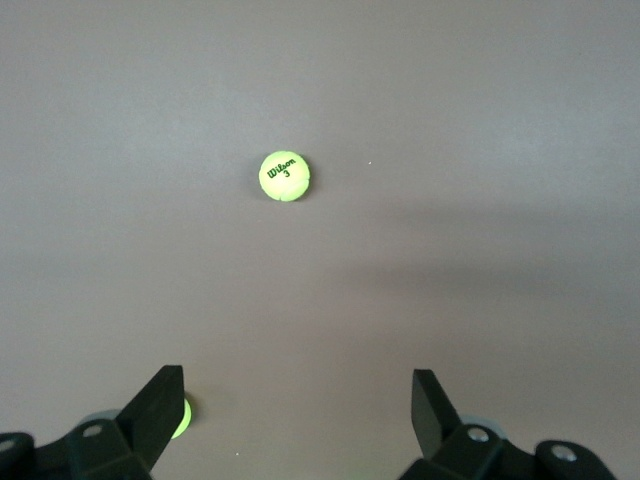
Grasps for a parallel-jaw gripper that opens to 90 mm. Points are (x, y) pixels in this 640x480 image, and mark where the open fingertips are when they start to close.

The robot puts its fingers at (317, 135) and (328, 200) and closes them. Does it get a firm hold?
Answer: No

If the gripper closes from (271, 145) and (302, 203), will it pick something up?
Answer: Yes

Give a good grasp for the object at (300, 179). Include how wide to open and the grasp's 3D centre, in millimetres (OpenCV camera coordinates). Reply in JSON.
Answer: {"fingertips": [[280, 144], [290, 207]], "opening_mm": 88, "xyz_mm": [-52, -94, 538]}

